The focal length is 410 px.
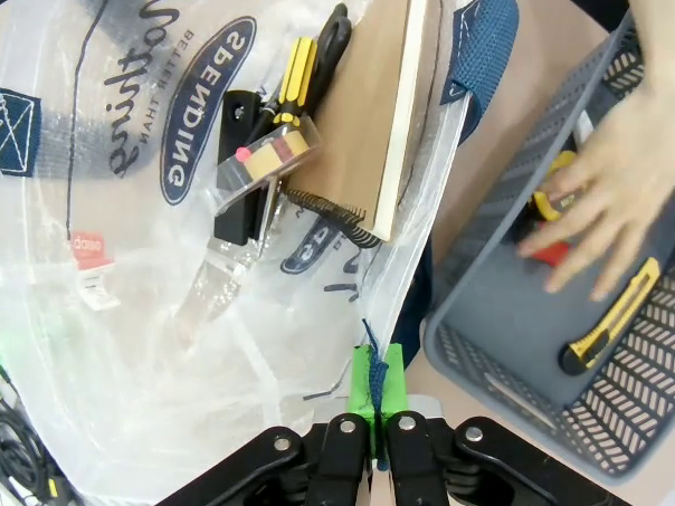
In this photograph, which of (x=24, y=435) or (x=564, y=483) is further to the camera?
(x=24, y=435)

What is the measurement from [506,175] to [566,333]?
15.4 centimetres

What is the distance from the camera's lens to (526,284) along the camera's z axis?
1.077 ft

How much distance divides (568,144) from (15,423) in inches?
38.67

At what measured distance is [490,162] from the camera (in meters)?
0.329

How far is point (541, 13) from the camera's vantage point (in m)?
0.314

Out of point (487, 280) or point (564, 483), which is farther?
point (487, 280)

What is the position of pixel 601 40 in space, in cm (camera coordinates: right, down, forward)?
(26.4, -21.4, 30.6)

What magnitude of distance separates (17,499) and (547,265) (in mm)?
1117

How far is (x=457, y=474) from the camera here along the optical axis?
9.3cm

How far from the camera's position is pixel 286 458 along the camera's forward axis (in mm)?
89

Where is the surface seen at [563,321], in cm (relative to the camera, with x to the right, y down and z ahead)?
(20.4, 5.9, 32.4)

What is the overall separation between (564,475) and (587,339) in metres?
0.301

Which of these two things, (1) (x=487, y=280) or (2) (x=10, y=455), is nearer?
(1) (x=487, y=280)

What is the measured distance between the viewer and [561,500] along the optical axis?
0.226ft

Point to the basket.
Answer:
[515, 402]

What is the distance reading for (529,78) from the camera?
1.054ft

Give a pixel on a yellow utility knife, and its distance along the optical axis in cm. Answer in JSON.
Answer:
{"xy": [616, 318], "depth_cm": 31.6}

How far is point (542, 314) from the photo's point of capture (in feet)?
1.073
